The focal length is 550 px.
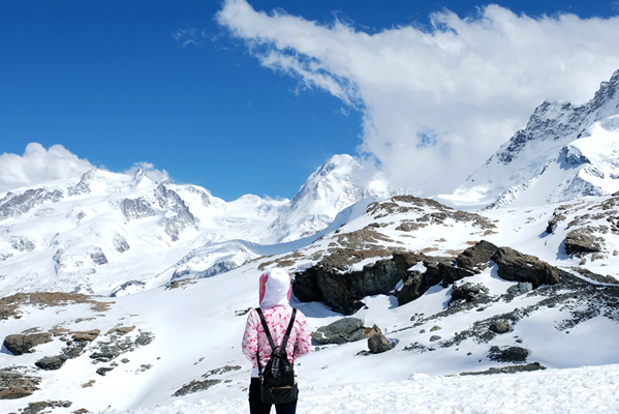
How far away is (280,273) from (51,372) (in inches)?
1652

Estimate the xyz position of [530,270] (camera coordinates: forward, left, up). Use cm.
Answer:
(4116, -1672, -480)

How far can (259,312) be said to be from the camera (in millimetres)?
7545

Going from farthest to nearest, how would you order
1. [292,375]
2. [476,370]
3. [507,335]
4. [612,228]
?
[612,228] > [507,335] > [476,370] > [292,375]

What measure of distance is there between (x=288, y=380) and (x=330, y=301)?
45848 millimetres

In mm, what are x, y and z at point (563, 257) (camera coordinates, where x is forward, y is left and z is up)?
(62692, -29372, -5795)

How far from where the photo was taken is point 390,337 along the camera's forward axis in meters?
35.0

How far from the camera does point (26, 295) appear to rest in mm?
64035

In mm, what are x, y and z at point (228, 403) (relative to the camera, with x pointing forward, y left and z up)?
(15558, 2192, -5381)

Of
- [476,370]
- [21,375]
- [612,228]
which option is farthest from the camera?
[612,228]

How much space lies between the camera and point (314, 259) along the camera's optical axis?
62798 mm

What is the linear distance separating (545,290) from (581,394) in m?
25.5

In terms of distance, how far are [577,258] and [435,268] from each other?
24.3 meters

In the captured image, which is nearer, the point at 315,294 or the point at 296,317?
the point at 296,317

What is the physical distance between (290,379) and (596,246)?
64.6 metres

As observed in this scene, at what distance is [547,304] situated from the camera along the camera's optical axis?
106 ft

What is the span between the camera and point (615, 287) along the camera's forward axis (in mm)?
34718

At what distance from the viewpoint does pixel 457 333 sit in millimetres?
31266

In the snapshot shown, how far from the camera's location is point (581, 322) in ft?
94.1

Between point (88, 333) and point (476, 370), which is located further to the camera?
point (88, 333)

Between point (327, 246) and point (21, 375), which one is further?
point (327, 246)

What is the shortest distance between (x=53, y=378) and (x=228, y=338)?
44.3ft

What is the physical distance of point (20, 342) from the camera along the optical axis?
46469mm
